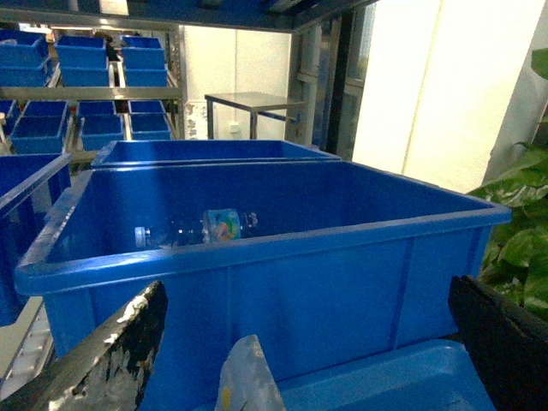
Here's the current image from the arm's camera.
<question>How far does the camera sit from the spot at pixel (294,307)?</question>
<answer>approx. 32.2 centimetres</answer>
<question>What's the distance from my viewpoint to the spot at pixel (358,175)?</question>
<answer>approx. 68.5 centimetres</answer>
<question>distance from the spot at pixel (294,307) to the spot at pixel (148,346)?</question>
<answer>approx. 24.5 centimetres</answer>
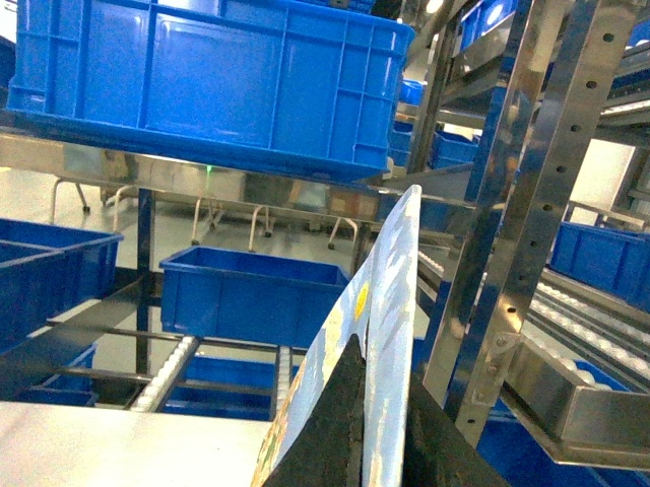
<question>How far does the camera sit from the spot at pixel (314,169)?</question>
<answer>approx. 48.4 centimetres</answer>
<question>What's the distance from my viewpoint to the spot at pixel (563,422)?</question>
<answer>approx. 48.5 centimetres</answer>
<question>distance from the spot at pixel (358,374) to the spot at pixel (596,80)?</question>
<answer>approx. 55.3 centimetres</answer>
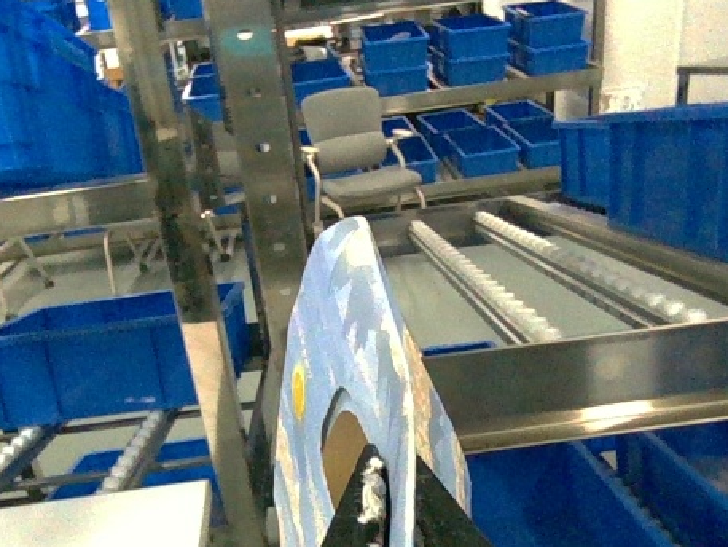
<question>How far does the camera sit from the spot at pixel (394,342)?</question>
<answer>approx. 10.1 centimetres</answer>
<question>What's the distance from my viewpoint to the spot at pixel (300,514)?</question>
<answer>approx. 15.8 centimetres</answer>
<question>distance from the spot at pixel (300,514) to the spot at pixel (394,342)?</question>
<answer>approx. 7.9 centimetres</answer>
